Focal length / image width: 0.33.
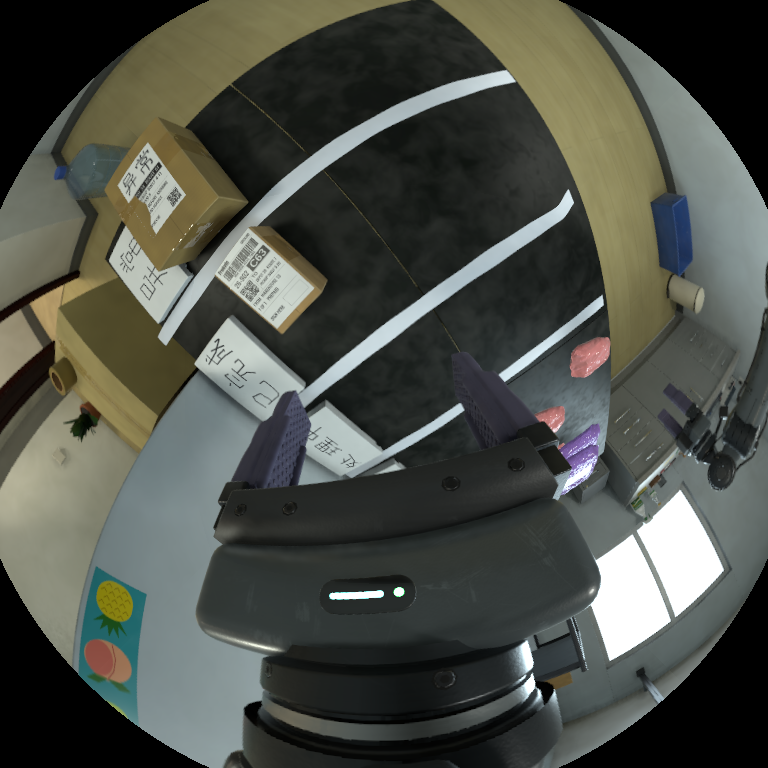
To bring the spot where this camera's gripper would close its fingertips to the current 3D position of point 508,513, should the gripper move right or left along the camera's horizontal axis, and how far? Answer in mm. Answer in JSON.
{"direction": "right", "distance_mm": 32}

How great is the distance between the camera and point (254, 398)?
0.447 m

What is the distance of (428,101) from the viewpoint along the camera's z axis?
0.205 m

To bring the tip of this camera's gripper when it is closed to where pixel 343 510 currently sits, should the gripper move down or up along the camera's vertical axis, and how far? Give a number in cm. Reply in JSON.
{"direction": "down", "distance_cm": 2.7}

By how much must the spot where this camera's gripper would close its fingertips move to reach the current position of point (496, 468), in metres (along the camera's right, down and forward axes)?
(0.033, 0.017, -0.096)

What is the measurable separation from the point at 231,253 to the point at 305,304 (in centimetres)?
12.2

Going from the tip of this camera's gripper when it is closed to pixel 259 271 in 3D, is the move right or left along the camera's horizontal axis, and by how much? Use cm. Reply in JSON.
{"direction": "left", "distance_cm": 15.0}

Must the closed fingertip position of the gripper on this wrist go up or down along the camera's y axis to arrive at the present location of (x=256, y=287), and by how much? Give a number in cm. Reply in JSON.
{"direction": "up", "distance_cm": 12.7}

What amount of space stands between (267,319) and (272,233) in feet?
0.411

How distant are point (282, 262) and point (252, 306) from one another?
0.072 meters

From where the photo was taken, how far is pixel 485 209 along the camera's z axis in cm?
31.7

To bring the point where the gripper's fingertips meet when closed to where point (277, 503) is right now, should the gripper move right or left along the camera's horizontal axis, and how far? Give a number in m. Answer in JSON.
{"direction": "left", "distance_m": 0.026}

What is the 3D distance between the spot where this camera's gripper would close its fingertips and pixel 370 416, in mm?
381

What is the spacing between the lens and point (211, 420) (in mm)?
377

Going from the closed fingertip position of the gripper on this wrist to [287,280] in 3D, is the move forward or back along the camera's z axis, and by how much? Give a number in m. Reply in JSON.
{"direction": "forward", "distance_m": 0.128}

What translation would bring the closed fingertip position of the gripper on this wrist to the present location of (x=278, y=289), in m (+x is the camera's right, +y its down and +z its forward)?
(-0.128, -0.124, 0.133)

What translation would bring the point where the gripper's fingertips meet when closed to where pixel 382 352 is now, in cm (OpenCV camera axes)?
(0.2, -6.0, 29.4)

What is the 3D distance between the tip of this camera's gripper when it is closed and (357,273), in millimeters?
276

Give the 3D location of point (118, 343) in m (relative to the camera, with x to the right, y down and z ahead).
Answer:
(-0.840, -0.128, 0.481)

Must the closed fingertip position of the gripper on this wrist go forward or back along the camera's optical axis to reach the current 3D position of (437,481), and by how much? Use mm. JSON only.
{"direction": "back", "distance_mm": 94}
